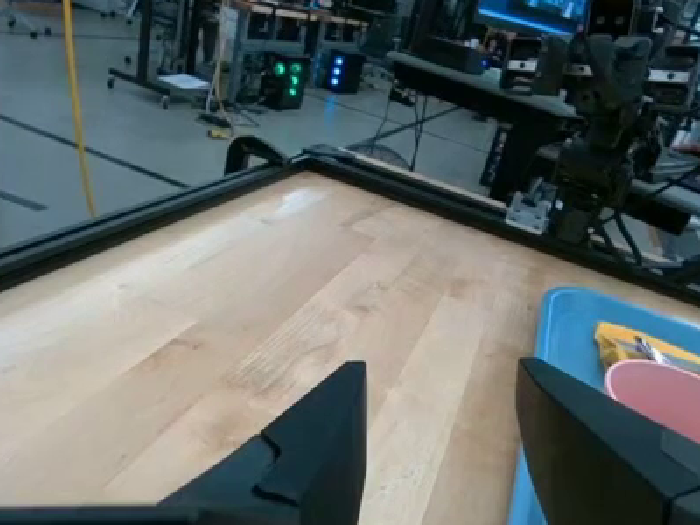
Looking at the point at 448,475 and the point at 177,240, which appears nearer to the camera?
the point at 448,475

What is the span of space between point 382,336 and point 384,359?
0.100 feet

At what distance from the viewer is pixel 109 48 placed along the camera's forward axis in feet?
16.116

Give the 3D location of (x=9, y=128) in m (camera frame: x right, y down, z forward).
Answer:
(-1.749, -0.688, 3.032)

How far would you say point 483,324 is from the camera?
0.501 m

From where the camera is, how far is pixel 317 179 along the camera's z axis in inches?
30.02

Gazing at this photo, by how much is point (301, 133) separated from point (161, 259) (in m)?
3.247

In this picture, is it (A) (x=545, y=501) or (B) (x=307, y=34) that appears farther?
(B) (x=307, y=34)

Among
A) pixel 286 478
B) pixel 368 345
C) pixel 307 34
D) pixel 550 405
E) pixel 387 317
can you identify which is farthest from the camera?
pixel 307 34

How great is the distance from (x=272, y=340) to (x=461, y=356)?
0.150 m

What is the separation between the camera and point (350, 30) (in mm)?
4440

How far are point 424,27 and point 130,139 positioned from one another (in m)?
2.407

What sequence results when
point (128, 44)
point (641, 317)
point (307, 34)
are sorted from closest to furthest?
point (641, 317), point (307, 34), point (128, 44)

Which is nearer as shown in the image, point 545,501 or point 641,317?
point 545,501

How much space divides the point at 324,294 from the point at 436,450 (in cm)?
18.5

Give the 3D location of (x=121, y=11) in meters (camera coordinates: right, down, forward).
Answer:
(-1.939, -2.140, 4.993)

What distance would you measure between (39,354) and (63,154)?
289.6cm

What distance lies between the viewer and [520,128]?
1.230m

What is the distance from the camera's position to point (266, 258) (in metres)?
0.521

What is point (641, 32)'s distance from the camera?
544mm

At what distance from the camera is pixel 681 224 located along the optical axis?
1000 millimetres

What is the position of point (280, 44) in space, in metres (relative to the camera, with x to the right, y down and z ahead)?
(-0.467, -1.495, 3.965)

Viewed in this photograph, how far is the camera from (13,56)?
427.2 cm
